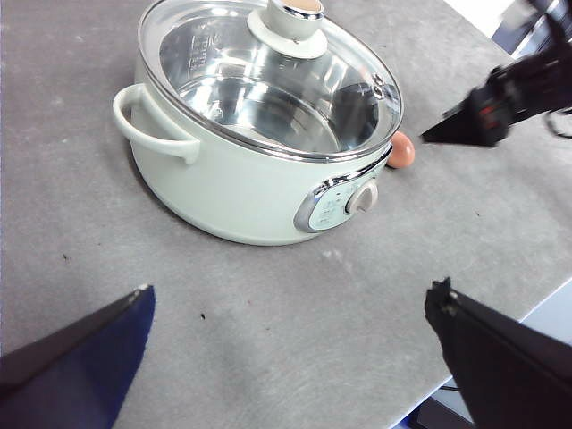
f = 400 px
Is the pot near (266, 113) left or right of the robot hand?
left
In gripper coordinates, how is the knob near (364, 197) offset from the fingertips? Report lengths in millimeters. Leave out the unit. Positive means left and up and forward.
[-64, -39, 228]
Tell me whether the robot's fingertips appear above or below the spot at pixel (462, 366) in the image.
above
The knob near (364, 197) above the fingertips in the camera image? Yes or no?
yes
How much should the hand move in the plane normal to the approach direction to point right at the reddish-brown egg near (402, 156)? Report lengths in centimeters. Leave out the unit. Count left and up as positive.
[-14.2, -4.2]
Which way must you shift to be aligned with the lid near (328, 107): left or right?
right
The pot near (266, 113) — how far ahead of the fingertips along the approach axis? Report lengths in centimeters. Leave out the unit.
36.7
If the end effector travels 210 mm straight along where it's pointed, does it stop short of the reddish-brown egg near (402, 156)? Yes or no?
yes
